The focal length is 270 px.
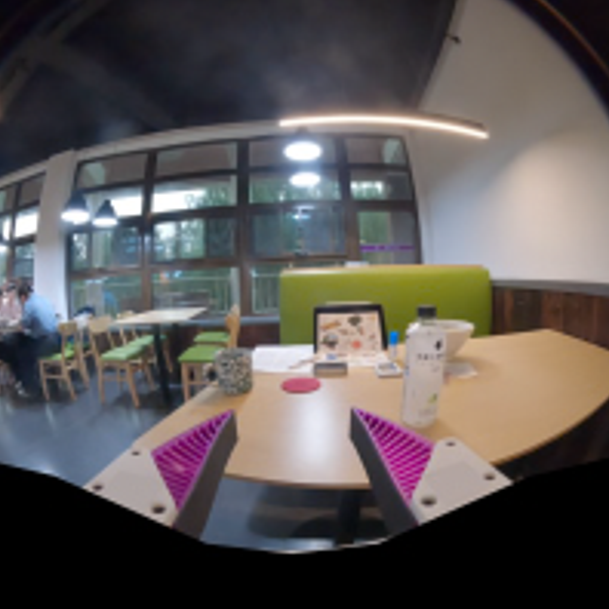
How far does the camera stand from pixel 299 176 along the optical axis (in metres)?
3.024

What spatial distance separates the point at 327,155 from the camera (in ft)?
9.965

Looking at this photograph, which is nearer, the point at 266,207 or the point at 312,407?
the point at 312,407

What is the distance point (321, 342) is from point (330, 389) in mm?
326

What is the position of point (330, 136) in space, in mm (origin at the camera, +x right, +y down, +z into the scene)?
(362, -2196, 3014)

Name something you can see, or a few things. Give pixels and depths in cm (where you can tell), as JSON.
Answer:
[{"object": "cup", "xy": [232, 373], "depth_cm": 54.2}, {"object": "counter", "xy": [518, 392]}]

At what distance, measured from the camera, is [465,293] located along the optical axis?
1.314 metres

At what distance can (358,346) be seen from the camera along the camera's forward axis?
0.873 metres

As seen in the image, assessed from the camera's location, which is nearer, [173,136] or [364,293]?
[364,293]

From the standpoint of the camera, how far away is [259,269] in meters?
3.104

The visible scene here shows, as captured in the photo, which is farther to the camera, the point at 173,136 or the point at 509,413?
the point at 173,136

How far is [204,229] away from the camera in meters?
2.971

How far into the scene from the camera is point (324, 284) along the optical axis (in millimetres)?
1442

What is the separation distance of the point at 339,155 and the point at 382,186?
26.65 inches

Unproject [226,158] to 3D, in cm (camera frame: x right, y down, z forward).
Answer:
(-95.4, -182.1, 288.1)

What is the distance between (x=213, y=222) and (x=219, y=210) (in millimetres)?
166

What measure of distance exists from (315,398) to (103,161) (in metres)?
4.132

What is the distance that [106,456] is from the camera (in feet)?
3.439
